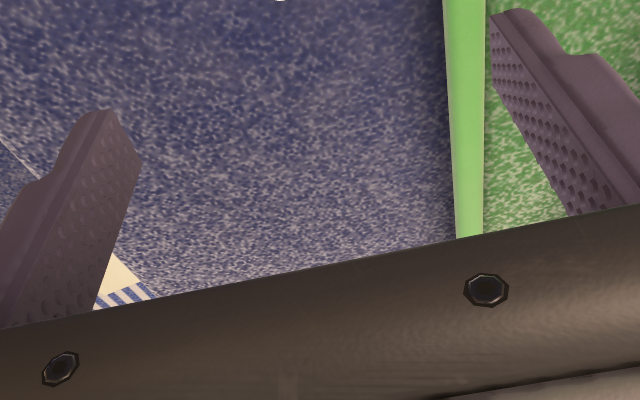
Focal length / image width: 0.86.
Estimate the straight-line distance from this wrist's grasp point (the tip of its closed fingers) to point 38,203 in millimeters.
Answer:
70

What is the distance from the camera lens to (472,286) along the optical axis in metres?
0.060

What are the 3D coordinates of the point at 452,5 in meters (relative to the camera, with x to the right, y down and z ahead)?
(0.065, -0.095, 0.269)

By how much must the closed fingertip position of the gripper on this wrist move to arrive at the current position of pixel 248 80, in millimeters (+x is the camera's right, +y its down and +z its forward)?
(-37, -42, 178)

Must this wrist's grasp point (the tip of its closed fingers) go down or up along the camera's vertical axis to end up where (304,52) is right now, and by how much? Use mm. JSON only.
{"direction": "up", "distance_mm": 56}

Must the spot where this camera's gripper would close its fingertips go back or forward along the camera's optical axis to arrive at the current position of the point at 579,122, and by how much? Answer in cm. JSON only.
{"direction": "back", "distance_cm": 5.2}

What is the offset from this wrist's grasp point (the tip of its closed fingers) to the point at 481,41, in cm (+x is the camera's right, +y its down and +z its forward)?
(8.9, -5.4, 13.7)

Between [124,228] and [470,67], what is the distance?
0.928 ft

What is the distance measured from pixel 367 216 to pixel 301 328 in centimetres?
38.6

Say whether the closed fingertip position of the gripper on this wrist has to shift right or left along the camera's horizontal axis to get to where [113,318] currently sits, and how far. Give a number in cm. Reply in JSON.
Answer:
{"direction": "left", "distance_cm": 2.1}

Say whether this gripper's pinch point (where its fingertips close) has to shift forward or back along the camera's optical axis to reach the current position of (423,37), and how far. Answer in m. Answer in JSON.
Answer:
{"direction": "forward", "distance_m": 0.165}

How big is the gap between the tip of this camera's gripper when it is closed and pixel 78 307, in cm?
7.7

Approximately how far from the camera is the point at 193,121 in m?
0.349

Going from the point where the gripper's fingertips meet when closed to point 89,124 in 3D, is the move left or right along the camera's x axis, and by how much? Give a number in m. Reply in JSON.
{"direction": "left", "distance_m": 0.055}

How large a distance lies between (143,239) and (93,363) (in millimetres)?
394

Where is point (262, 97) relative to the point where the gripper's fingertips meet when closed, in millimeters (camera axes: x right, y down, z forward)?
(-30, -34, 189)

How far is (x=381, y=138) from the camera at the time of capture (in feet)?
1.235

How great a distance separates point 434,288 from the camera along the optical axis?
0.202ft

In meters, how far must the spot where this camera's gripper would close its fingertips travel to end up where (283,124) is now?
0.210

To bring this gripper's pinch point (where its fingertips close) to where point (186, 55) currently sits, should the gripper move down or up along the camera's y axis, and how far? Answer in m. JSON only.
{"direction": "up", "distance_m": 0.053}
